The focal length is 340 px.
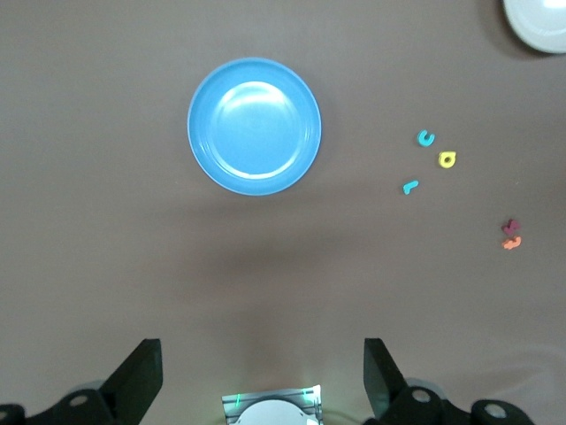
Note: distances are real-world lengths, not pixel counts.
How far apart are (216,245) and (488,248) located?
18.98 inches

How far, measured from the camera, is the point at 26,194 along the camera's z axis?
21.16 inches

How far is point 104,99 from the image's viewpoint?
0.505 meters

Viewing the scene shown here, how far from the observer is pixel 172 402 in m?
0.668

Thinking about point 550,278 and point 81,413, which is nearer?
point 81,413

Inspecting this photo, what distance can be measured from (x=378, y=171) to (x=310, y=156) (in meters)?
0.118

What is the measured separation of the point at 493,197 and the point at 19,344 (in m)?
0.878

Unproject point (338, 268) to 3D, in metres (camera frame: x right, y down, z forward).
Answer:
(0.092, 0.092, 0.604)

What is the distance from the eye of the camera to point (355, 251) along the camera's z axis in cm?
59.6

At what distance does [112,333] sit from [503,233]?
0.723 meters

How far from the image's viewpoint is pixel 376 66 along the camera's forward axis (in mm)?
513

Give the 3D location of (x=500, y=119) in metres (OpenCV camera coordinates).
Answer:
(0.345, -0.155, 0.547)

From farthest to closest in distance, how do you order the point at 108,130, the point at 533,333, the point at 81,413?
the point at 533,333, the point at 108,130, the point at 81,413

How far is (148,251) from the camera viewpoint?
0.576 meters

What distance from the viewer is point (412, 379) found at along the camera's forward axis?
672 mm

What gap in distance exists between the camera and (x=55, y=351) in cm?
62.1

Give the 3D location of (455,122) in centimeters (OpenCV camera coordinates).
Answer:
(27.0, -15.0, 54.4)

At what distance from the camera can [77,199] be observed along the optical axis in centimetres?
54.5

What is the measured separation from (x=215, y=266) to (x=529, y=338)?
62.7 centimetres

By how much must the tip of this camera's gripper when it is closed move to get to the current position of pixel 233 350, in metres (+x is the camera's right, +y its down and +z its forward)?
(-0.087, 0.188, 0.476)

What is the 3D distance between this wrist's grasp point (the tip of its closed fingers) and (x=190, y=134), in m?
0.410

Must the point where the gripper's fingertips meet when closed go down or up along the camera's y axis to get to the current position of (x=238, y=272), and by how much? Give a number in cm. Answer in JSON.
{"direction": "down", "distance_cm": 3.5}

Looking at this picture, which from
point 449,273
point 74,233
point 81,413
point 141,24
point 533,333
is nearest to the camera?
point 81,413

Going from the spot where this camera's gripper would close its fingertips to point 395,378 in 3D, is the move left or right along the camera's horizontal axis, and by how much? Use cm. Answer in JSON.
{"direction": "right", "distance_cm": 4.8}

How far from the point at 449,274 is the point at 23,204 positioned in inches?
28.81

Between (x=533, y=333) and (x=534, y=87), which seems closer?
(x=534, y=87)

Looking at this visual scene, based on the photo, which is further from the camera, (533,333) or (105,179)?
(533,333)
